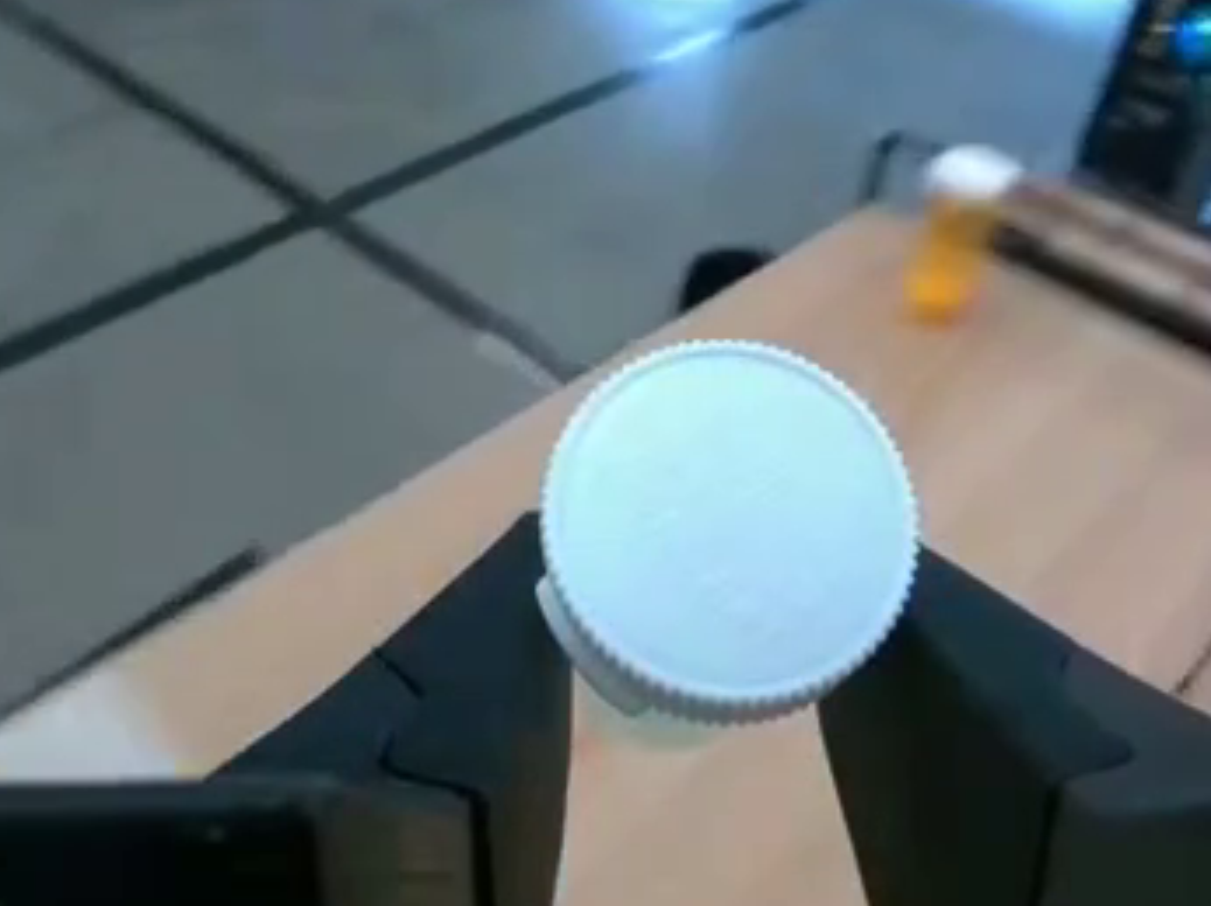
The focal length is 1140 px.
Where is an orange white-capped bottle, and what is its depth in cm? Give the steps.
Pixel: (967, 176)
Endpoints: (917, 317), (982, 147)
Size in the image = √((982 − 917)² + (317 − 147)²) = 182 px
Actual size ≈ 6.5 cm
Depth = focal length × actual size / size in the image = 1140 × 6.5 / 182 = 40.7 cm
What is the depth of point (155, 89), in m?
2.595
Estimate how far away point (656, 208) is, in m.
2.321
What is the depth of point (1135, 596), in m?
0.328
